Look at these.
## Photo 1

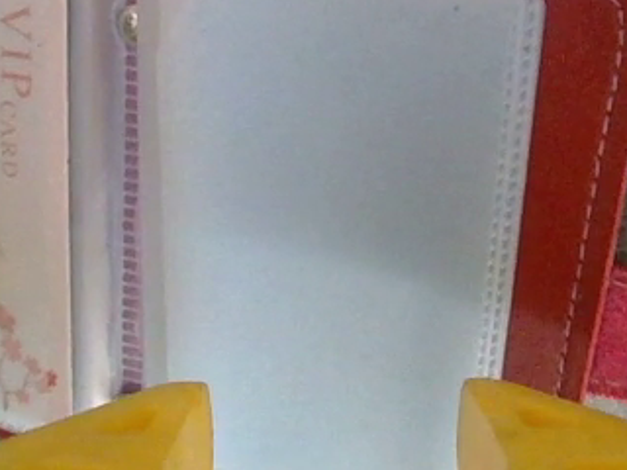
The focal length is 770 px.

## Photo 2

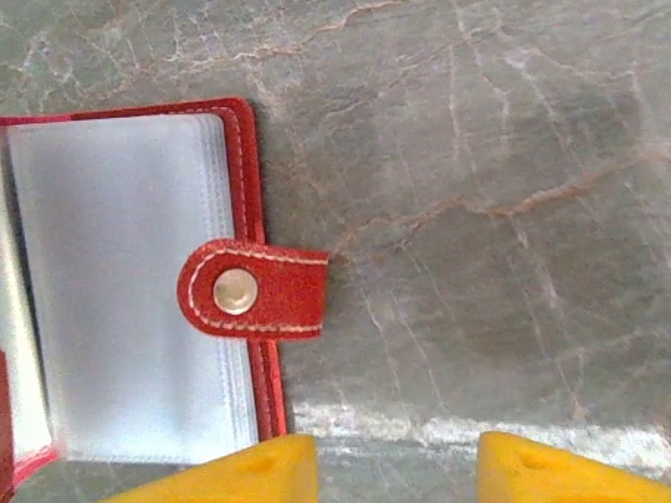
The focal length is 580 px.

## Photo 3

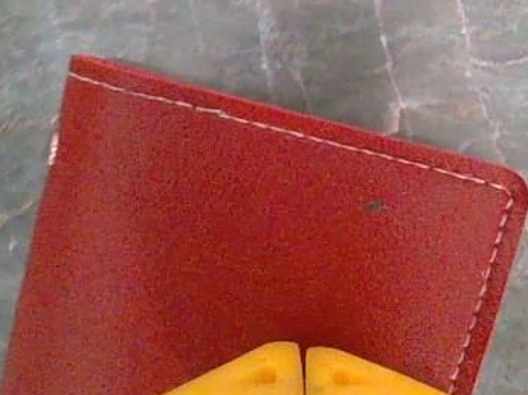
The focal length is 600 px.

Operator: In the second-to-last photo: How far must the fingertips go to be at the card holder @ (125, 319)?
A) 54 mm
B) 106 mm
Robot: B
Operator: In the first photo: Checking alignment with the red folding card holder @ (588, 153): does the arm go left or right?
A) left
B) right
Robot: B
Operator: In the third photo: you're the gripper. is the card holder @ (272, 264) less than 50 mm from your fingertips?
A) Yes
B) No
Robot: A
